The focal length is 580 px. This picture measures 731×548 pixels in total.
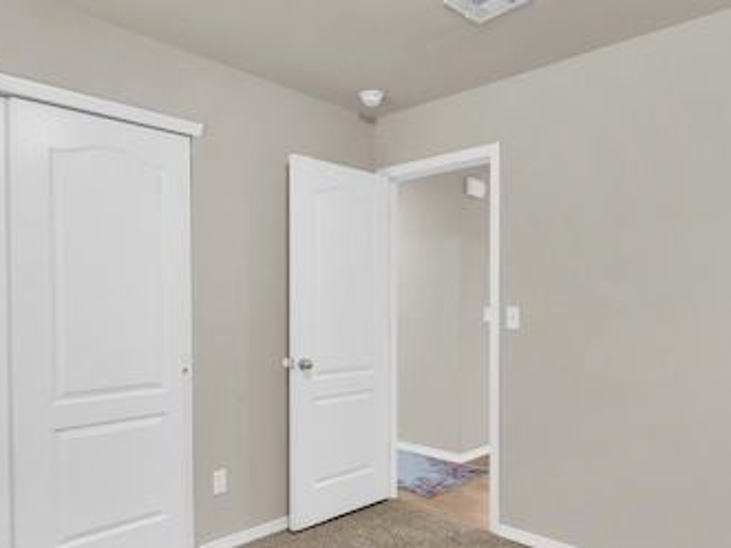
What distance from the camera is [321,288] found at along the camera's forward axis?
11.1 ft

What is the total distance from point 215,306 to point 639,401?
2138mm

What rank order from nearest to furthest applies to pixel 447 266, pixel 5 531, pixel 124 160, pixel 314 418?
pixel 5 531
pixel 124 160
pixel 314 418
pixel 447 266

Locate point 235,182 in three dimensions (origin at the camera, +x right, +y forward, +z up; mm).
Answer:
(-687, 3124, 475)

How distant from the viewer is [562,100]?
3.02 meters

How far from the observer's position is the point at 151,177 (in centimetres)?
279

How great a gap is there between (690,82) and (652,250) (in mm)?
747

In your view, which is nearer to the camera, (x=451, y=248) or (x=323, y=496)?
(x=323, y=496)

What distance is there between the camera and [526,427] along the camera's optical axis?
10.0 ft

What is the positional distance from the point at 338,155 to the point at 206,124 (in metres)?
0.94

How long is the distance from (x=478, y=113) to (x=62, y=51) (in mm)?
2106

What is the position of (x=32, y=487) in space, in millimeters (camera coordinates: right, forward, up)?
(-1368, 2341, -883)

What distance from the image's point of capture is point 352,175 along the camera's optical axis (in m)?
3.58

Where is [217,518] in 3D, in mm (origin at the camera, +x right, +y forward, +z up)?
(-762, 2922, -1271)

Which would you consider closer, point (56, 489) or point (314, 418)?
point (56, 489)

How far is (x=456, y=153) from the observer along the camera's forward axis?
3470 millimetres

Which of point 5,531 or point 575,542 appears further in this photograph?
point 575,542

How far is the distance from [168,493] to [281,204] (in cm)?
164

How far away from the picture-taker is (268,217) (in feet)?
10.7

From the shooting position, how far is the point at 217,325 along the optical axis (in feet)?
9.87

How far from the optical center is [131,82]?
9.03 ft

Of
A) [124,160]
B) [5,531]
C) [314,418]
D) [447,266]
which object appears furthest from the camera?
[447,266]

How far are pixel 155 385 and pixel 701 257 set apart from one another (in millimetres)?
2563
